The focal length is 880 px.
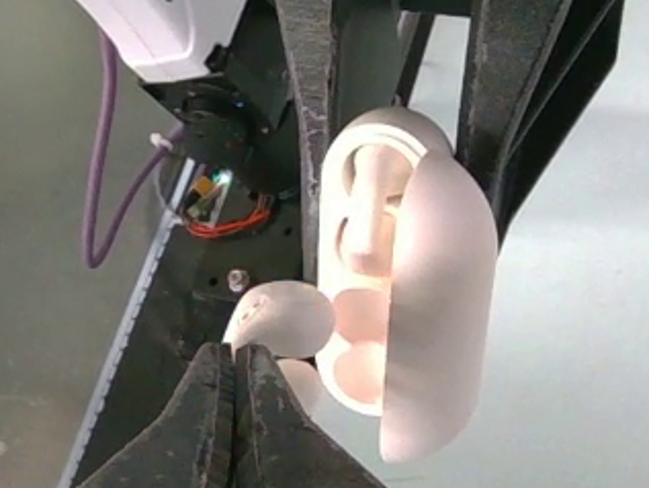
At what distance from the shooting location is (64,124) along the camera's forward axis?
687 millimetres

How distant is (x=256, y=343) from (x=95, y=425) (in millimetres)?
439

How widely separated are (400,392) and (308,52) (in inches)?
2.71

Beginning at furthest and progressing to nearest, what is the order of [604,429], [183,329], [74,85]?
1. [74,85]
2. [183,329]
3. [604,429]

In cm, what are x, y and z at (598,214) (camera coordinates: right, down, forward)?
(14.5, -1.6, 48.8)

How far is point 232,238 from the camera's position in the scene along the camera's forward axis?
565mm

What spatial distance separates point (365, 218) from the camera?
0.168 m

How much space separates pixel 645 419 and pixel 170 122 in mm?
377

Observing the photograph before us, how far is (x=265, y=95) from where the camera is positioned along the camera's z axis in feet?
1.520

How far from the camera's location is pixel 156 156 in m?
0.616

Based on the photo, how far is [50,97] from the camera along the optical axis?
70.9 cm

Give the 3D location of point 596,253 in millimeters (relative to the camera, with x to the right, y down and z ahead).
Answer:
(142, 5, 479)

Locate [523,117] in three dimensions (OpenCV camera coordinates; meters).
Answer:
(0.037, -0.024, 0.172)

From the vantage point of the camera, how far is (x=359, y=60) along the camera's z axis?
0.186 metres

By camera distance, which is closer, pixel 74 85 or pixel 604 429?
pixel 604 429

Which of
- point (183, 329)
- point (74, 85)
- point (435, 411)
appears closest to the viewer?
point (435, 411)

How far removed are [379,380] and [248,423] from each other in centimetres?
7.7

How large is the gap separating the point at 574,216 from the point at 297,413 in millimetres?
409

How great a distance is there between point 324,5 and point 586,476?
32.9 centimetres

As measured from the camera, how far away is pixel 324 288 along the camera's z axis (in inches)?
7.23

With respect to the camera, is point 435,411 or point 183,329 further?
point 183,329

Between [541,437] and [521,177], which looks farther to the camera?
[541,437]

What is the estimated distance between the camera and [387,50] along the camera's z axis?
0.200 m
